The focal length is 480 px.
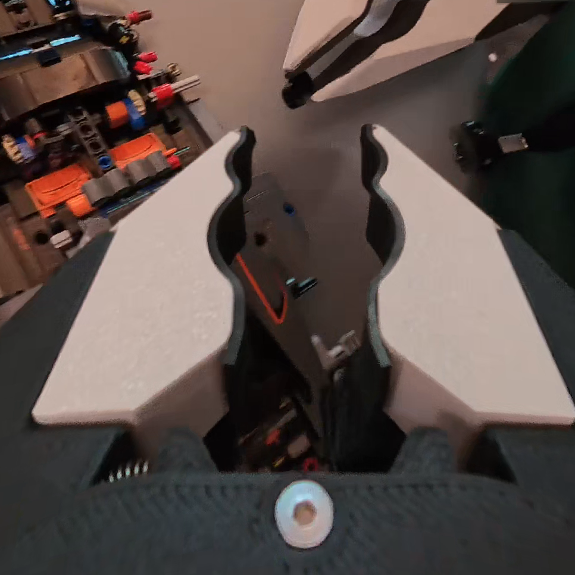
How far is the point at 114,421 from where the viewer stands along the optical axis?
0.07 metres

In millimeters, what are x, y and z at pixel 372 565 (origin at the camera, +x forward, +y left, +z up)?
(52, -8, -25)

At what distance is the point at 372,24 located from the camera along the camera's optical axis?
0.571ft

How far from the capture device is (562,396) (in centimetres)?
6.7

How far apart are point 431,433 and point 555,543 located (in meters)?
0.02

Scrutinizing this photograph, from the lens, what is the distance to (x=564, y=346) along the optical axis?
7.3cm

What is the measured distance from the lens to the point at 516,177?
0.865ft

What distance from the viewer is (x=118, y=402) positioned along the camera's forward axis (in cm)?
7.0

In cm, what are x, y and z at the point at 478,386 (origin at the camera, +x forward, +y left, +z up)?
(6.9, -2.6, -1.2)

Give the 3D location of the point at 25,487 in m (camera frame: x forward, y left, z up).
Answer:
(0.063, 0.030, -0.021)

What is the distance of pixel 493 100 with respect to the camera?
290mm

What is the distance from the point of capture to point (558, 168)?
9.41 inches

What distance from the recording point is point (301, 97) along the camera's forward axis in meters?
0.15
